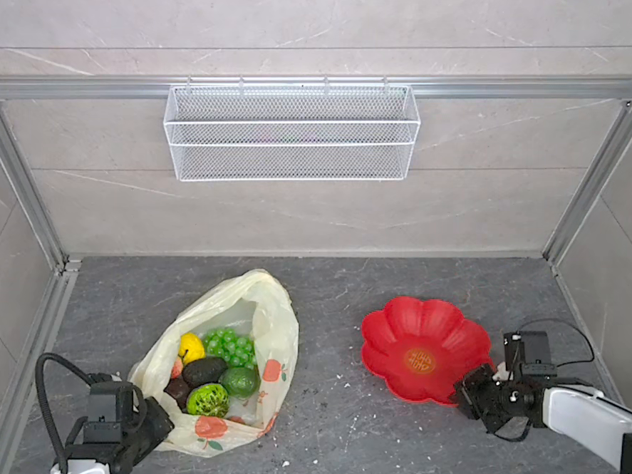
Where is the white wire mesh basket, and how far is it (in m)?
(221, 131), 0.918 m
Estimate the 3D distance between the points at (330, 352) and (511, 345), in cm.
37.3
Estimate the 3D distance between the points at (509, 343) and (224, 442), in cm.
49.2
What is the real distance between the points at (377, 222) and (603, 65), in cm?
50.5
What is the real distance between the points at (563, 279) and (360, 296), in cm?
51.8
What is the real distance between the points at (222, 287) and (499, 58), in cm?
63.6
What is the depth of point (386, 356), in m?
1.027
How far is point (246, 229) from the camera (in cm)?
121.0
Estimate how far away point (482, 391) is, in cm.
84.1
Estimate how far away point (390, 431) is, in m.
0.955
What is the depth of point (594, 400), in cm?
60.9
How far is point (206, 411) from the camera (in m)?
0.918
